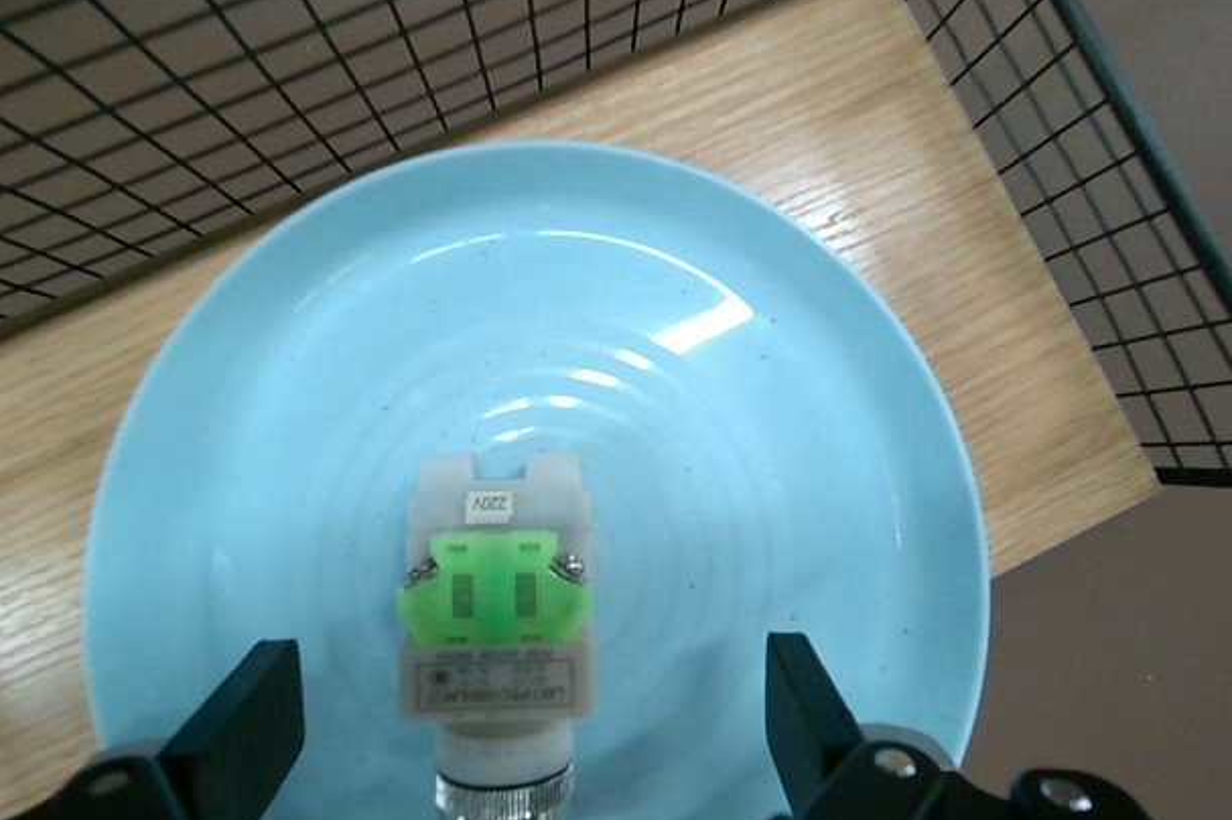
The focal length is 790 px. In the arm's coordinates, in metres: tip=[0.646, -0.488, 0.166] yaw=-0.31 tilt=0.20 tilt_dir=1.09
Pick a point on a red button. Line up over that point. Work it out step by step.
Red button: at (496, 601)
Spot straight below the gripper: (539, 651)
Offset right in the image ≈ -0.007 m
Offset up in the image ≈ 0.013 m
Image right, in the arm's axes = (cos(yaw), sin(yaw)) = (cos(-0.31), sin(-0.31)) = (0.952, -0.305)
Image up, in the arm's axes = (-sin(yaw), cos(yaw)) = (0.305, 0.952)
Move = offset right * image right + offset up * image up = -0.007 * (0.952, -0.305) + 0.013 * (0.305, 0.952) = (-0.003, 0.015) m
Target = tip + move = (0.646, -0.488) + (-0.003, 0.015) = (0.643, -0.473) m
Distance to move = sqrt((-0.003)^2 + 0.015^2) = 0.015 m
Already lined up (within 0.02 m)? 0.015 < 0.02, so yes
